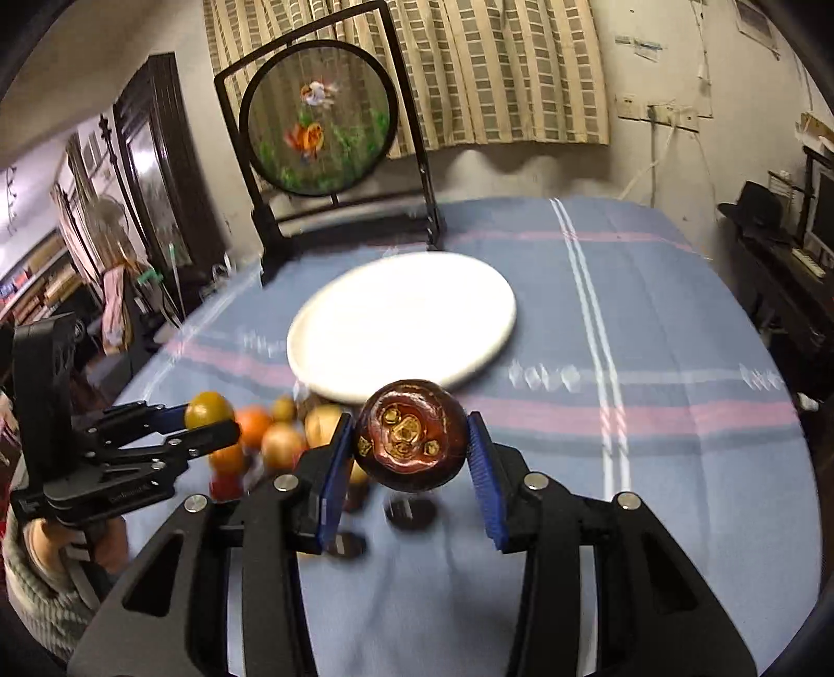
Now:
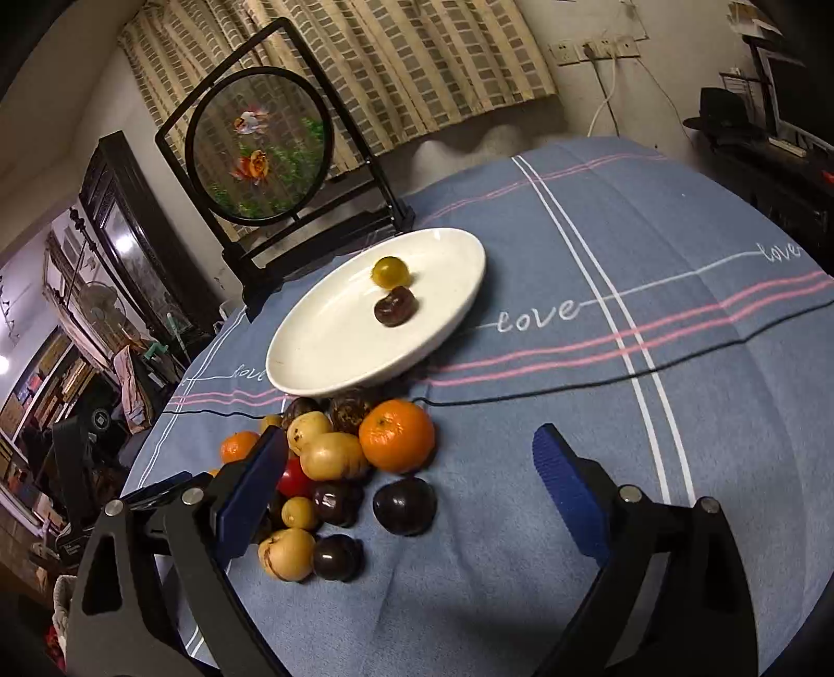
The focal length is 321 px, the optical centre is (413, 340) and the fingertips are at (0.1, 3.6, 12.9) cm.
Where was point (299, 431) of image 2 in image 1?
[320, 422]
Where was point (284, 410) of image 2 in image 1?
[297, 396]
